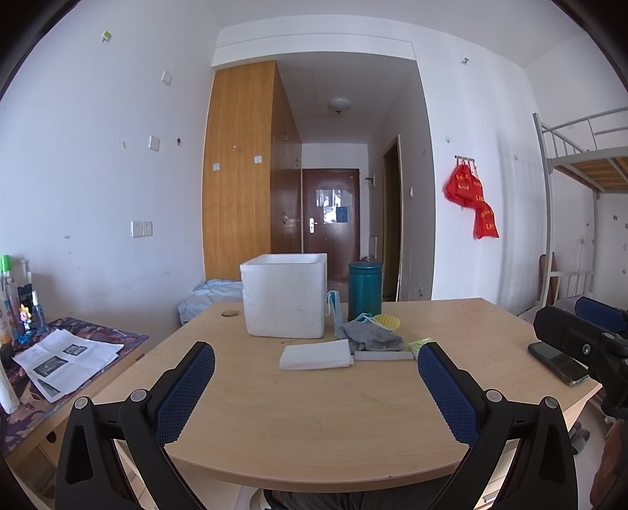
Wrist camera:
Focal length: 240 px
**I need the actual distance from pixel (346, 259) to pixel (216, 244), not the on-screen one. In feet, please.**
Approx. 9.2 ft.

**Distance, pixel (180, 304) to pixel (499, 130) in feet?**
Approx. 9.8 ft.

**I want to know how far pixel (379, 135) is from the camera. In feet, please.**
Approx. 9.9 ft.

